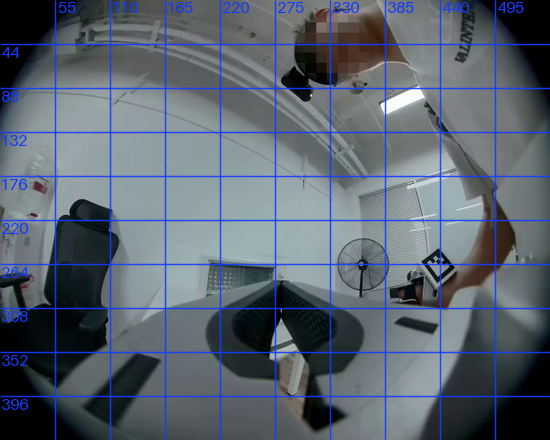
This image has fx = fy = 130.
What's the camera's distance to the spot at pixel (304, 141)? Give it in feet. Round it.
7
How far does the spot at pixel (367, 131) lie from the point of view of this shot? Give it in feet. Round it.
7
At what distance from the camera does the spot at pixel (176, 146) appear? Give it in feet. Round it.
3
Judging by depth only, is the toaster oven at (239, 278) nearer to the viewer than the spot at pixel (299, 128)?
yes
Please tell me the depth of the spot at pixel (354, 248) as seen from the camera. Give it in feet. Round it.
6
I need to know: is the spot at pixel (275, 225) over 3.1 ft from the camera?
yes
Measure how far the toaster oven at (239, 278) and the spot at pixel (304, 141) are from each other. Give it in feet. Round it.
8
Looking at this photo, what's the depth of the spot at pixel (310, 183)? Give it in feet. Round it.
6
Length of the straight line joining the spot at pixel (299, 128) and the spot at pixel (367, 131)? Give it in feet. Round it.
5
